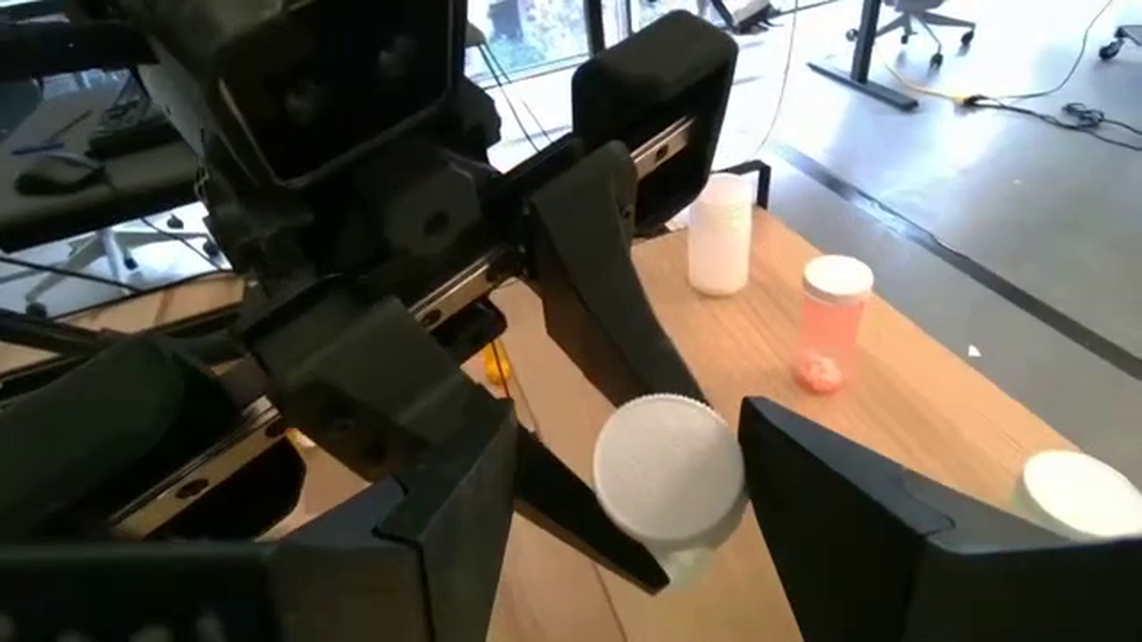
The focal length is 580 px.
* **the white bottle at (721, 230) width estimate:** 3.3 centimeters.
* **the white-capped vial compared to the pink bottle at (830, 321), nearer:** The white-capped vial.
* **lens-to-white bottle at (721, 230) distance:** 30.3 centimeters.
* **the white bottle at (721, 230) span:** 6.7 centimeters.
